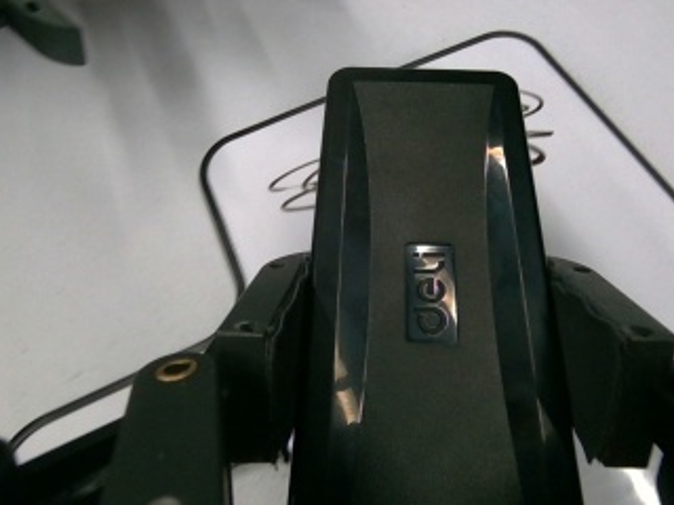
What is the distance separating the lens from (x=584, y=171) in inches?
6.64

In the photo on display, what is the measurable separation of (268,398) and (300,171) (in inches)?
5.25

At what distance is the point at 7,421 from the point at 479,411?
0.17 metres

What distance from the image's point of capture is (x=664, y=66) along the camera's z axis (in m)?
0.19

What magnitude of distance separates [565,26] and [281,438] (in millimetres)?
224

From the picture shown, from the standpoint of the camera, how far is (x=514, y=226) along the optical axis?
85 millimetres

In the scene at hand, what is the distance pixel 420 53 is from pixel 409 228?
0.15m

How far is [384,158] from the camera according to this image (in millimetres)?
95

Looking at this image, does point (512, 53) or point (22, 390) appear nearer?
point (22, 390)

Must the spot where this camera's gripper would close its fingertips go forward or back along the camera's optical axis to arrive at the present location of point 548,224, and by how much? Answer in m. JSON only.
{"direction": "forward", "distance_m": 0.050}

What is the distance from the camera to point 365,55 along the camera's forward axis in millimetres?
215

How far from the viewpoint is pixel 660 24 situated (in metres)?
0.20

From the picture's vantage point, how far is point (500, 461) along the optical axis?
68mm

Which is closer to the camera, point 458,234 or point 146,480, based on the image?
point 146,480

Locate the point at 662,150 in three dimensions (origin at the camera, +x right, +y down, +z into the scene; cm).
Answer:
(13.0, -4.1, 17.1)

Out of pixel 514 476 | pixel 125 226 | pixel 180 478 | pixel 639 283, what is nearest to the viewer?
pixel 180 478

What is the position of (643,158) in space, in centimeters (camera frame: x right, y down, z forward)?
(11.9, -3.6, 16.7)

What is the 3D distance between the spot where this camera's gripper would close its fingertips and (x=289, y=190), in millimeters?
88

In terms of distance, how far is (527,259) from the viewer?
0.08 m

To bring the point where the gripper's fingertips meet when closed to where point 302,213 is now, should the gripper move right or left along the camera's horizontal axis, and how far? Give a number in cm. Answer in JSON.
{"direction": "left", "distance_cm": 3.2}

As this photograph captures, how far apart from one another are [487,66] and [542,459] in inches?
6.99

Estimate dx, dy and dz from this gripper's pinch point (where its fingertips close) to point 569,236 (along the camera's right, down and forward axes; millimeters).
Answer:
(66, -14, 47)

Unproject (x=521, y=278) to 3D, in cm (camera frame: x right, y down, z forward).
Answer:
(3.3, 0.5, 8.0)

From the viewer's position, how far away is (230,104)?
0.21 meters

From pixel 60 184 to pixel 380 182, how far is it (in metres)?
0.17

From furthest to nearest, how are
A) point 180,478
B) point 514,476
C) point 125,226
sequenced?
point 125,226 → point 514,476 → point 180,478
